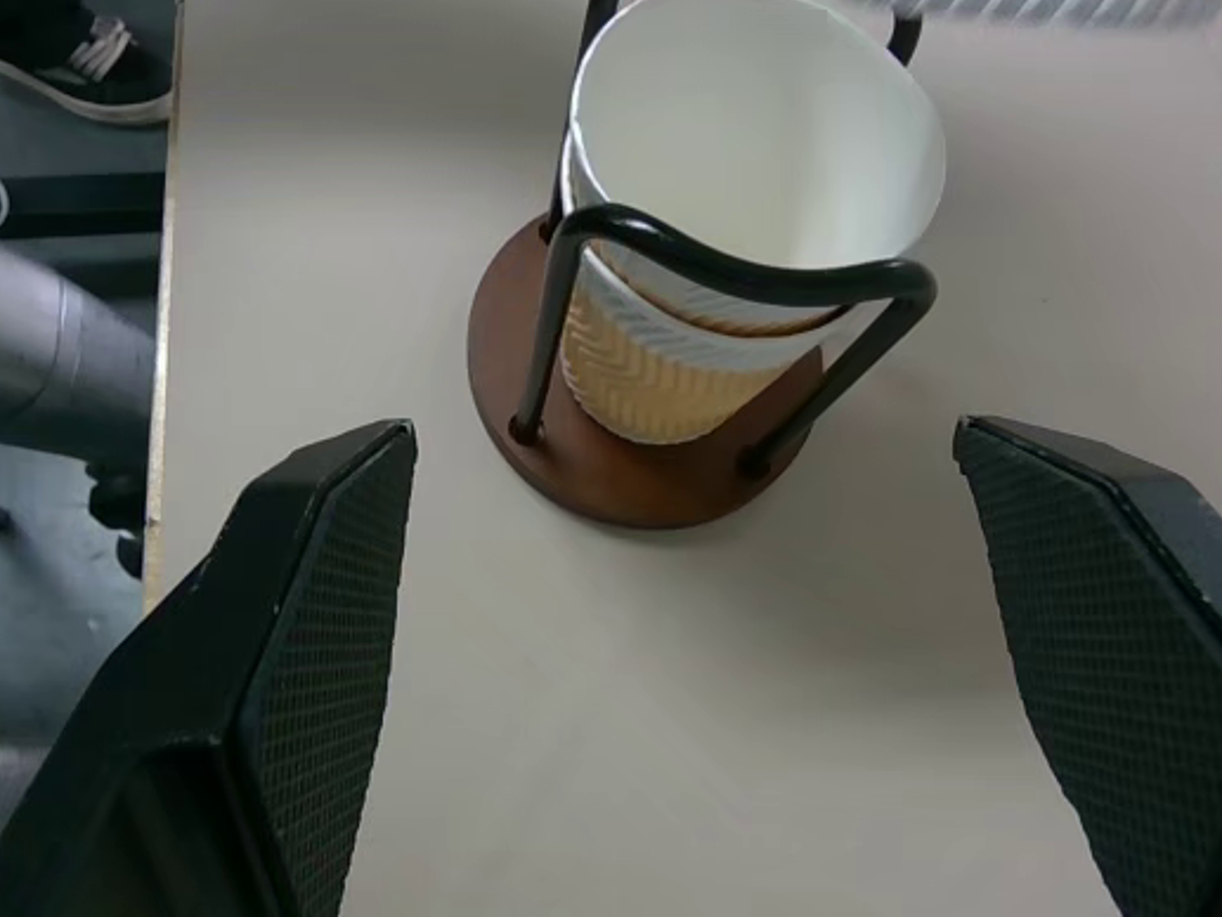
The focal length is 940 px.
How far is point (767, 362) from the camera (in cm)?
20.0
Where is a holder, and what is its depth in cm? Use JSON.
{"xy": [608, 478], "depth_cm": 26.2}
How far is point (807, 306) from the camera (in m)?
0.16
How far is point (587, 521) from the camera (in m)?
0.27
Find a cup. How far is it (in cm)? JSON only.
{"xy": [738, 114], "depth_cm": 21.3}
